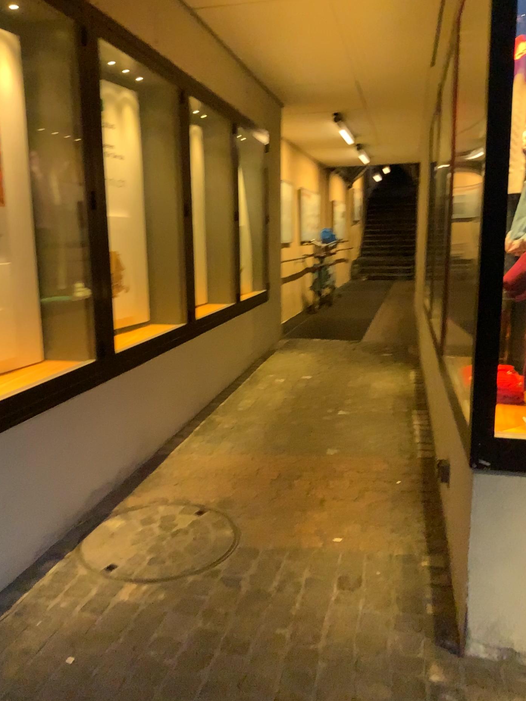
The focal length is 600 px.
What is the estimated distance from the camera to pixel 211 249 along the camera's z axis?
473 cm

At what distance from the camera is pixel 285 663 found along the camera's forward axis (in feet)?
5.83

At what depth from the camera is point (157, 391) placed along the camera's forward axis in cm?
363

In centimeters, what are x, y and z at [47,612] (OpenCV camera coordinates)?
(-71, 87, 201)

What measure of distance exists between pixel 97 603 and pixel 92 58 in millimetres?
2215

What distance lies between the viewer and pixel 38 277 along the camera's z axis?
9.02ft

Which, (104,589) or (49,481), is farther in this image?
(49,481)

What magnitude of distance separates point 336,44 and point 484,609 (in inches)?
156

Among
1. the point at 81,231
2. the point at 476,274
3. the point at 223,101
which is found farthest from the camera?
the point at 223,101

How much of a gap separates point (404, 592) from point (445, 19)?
2331mm

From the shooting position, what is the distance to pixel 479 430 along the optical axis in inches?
63.9

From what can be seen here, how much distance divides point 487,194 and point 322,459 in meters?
2.14

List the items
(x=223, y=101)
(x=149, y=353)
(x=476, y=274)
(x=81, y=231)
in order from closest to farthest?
1. (x=476, y=274)
2. (x=81, y=231)
3. (x=149, y=353)
4. (x=223, y=101)

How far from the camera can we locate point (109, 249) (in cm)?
367

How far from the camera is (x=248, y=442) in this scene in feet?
11.9

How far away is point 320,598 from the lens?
2.09 metres

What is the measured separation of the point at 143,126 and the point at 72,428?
6.57ft

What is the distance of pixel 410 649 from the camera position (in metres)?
1.84

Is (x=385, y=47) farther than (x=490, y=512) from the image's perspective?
Yes

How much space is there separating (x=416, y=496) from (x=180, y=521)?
1113 millimetres

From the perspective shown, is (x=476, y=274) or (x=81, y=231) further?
(x=81, y=231)

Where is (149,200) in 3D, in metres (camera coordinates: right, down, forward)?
(-0.71, -0.94, 3.77)

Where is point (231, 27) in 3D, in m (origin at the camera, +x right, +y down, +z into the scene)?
(-0.21, -2.17, 4.01)
